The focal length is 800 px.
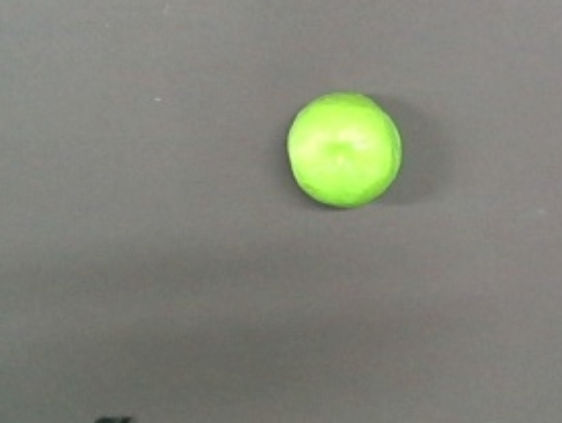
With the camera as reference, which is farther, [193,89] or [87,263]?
[87,263]

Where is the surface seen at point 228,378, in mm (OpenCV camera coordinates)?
(-38, 129, 641)

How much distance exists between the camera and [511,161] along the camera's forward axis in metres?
0.563

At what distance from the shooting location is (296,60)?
0.572m

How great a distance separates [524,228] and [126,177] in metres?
0.298

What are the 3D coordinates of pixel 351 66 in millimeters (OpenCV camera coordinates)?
(51, -104, 566)

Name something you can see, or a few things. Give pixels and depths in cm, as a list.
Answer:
- apple (345, 150): 51.6 cm

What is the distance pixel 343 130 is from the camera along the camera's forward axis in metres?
0.514

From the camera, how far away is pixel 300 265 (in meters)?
0.609

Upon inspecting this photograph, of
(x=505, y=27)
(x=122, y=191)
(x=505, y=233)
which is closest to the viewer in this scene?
(x=505, y=27)

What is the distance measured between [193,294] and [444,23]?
27.8cm

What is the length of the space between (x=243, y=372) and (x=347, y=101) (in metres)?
0.239

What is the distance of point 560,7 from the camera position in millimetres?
530

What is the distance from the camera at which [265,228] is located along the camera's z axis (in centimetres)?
60.6

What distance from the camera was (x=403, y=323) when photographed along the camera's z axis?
1.991 ft

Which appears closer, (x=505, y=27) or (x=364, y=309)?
(x=505, y=27)

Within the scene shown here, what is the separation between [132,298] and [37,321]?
0.077 metres

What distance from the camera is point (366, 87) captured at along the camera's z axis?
1.863 ft
